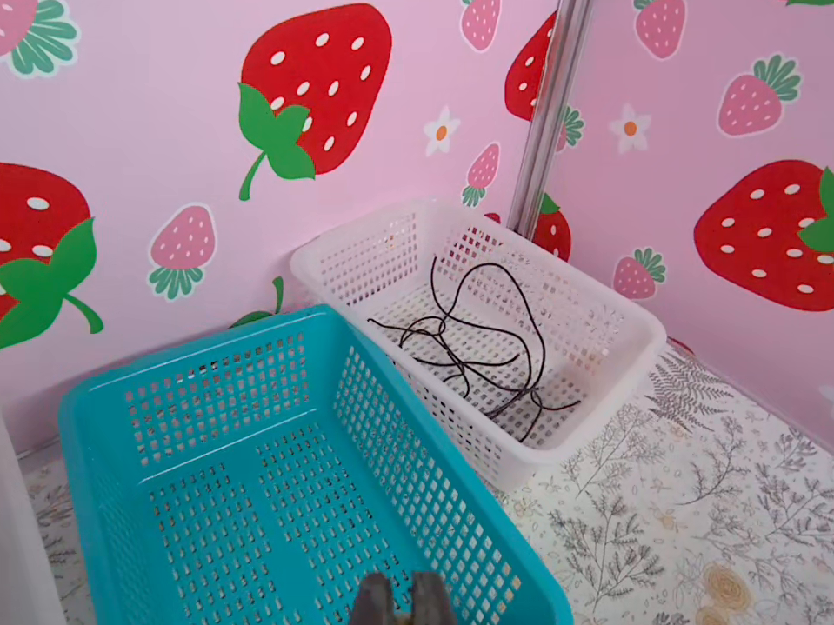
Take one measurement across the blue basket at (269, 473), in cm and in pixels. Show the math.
Real size ≈ 27.4 cm
Edge pixels: (90, 582), (494, 499)
Apparent size = √((494 − 90)² + (582 − 499)²) = 412 px
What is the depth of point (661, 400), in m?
0.684
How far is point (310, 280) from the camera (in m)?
0.607
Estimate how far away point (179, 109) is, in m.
0.510
